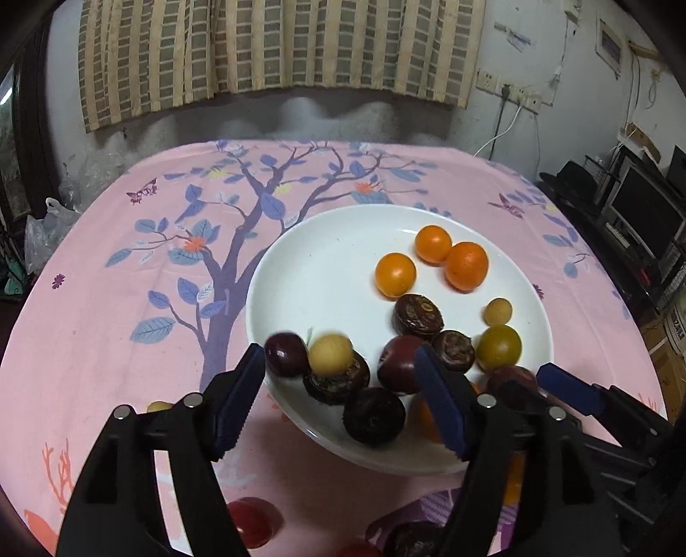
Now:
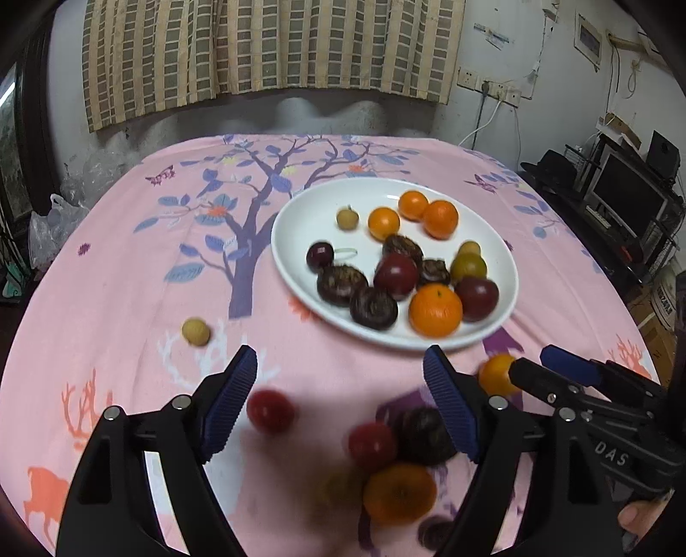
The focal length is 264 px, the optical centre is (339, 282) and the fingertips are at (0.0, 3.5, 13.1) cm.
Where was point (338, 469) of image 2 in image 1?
out of view
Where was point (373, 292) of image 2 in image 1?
[376, 398]
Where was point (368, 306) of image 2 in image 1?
[367, 419]
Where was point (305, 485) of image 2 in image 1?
out of view
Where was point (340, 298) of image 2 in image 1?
[332, 397]
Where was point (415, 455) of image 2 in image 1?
out of view
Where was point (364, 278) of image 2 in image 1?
[365, 368]
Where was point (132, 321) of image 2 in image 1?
[97, 389]
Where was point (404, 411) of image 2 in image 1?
[398, 529]
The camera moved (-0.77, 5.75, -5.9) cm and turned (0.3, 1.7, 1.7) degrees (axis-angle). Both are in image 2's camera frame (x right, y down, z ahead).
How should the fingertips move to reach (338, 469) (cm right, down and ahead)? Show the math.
Same point in image 1: out of view, so can't triangulate
Depth ~ 13.7 cm
Right of the camera ~ -0.1 cm
Down from the camera ~ 11.9 cm
Offset = (right, down, depth) - fingertips = (-0.1, 11.9, 13.7) - (0.0, 3.5, 13.1) = (-0.1, 8.4, 0.6) cm
Between the fingers? no
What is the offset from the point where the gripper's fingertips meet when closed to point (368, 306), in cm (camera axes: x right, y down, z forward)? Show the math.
Same point in image 1: (367, 419)
Lens distortion: too large to triangulate
Depth ~ 19.0 cm
Right of the camera = (x - centre x) * depth / focal length = (368 - 339) * 19.0 / 264 = 2.1 cm
Down from the camera = (y - centre y) * depth / focal length = (306 - 282) * 19.0 / 264 = 1.7 cm
Offset = (right, down, depth) - fingertips = (2.1, 1.7, 19.0) - (0.0, 3.5, 13.1) = (2.1, -1.8, 5.9) cm
Between the fingers? no
